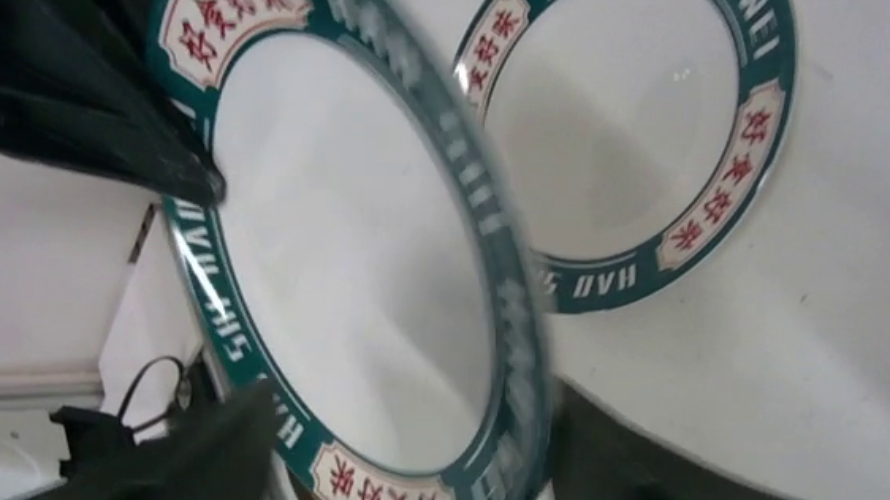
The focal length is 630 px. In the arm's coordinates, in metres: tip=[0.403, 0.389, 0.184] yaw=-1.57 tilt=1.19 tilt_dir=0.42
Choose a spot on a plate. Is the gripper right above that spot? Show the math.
Plate: at (634, 105)
Where the gripper would land: (452, 387)
Offset right in the picture ≈ -0.008 m, ignoring height (the point only appears right of the landing spot because of the viewpoint)
Offset up in the picture ≈ 0.121 m
Picture right, in the arm's axes = (cos(yaw), sin(yaw)) = (cos(-1.57), sin(-1.57)) = (0.001, -1.000)
Picture up, in the arm's axes = (-sin(yaw), cos(yaw)) = (1.000, 0.001)
Move = offset right × picture right + offset up × picture up = -0.008 × (0.001, -1.000) + 0.121 × (1.000, 0.001) = (0.121, 0.008) m
Goal = tip + move = (0.403, 0.389) + (0.121, 0.008) = (0.524, 0.397) m
Distance to move = √(0.121² + 0.008²) = 0.121 m
Lined up (within 0.02 m)? 0.121 ≥ 0.02, so no
